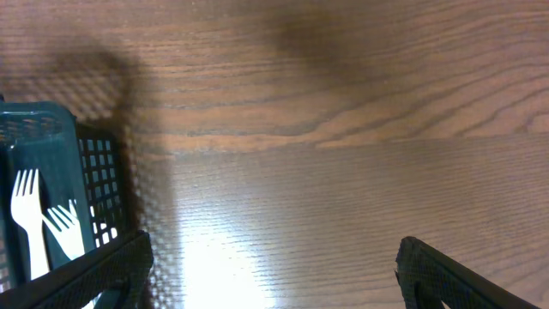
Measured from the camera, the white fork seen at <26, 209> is 25.2 cm away.
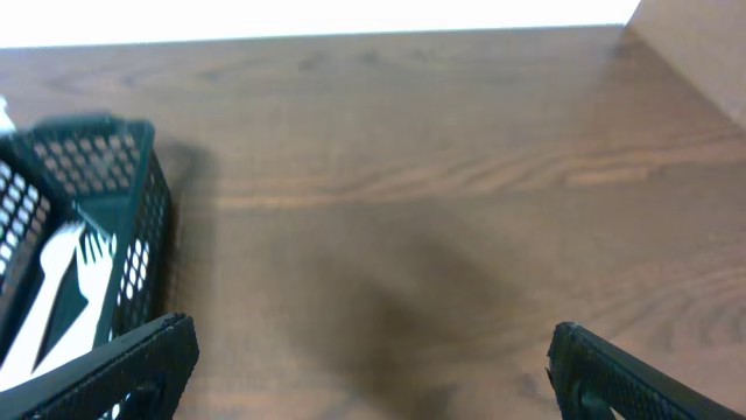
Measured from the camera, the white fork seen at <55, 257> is 32.5 cm away.
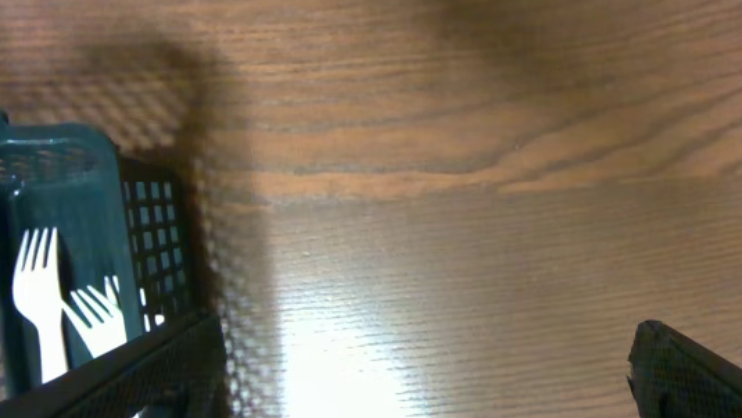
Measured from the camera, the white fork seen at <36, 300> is 25.6 cm away.
